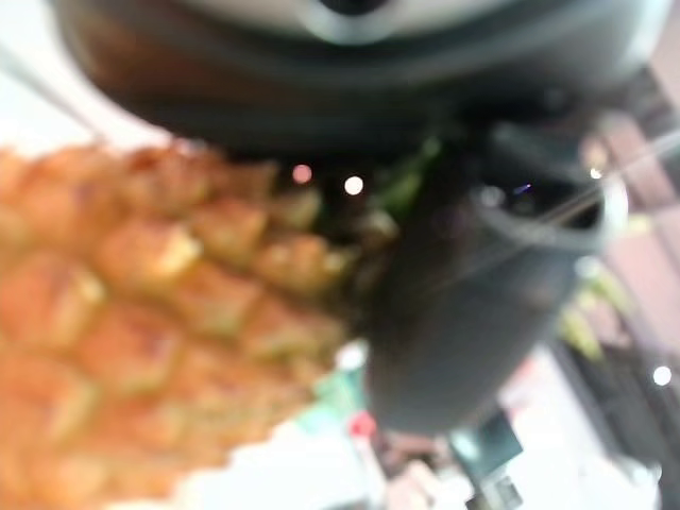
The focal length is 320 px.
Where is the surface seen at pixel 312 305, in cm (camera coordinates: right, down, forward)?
(-1.1, 1.0, 8.7)

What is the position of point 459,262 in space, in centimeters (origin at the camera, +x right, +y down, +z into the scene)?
(1.7, -0.1, 5.3)

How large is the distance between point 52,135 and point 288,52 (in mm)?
289

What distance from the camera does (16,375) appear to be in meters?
0.071

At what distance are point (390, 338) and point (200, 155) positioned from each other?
0.067m

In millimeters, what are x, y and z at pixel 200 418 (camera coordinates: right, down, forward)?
(-41, 41, 86)

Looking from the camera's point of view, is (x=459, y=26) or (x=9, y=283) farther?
(x=9, y=283)

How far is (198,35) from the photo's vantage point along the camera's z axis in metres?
0.042

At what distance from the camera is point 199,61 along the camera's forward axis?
1.80 inches

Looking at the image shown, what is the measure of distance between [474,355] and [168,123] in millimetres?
72

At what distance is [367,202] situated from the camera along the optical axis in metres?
0.089

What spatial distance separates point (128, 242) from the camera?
0.238 feet

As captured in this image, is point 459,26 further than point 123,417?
No

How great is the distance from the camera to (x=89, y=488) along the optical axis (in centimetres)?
7.8

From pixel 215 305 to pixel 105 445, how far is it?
0.138 ft

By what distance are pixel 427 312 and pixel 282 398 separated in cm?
5.5

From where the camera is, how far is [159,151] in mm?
87

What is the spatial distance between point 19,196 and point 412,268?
9.3 cm

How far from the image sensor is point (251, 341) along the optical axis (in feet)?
0.276

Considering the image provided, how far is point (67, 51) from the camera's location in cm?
4.8

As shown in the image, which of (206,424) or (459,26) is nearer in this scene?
(459,26)
